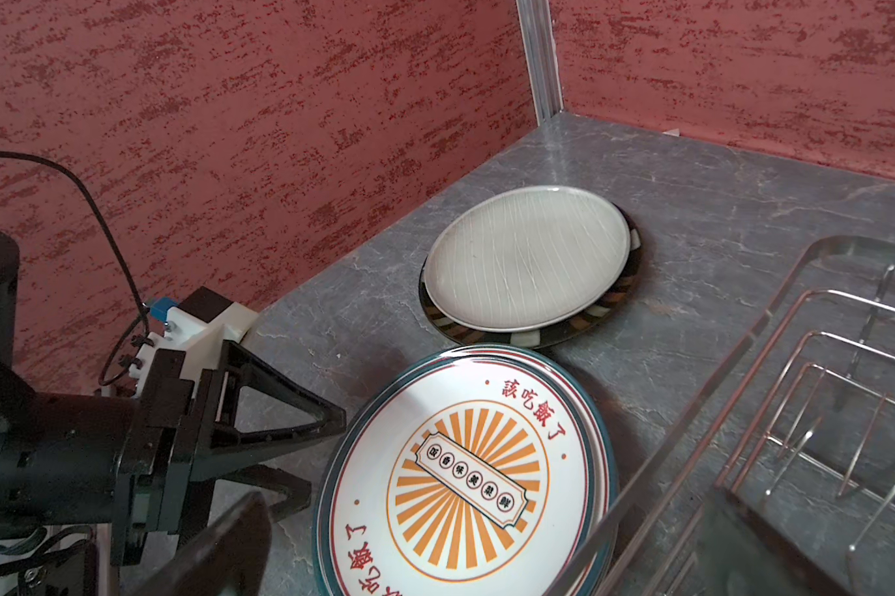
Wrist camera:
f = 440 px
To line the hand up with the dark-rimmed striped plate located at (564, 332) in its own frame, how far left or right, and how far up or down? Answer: right by 3.0 inches / down by 4.8 inches
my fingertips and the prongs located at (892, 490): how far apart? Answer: about 11.3 inches
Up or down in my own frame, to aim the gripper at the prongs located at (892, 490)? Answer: down
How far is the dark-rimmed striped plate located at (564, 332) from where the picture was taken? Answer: about 14.3 inches
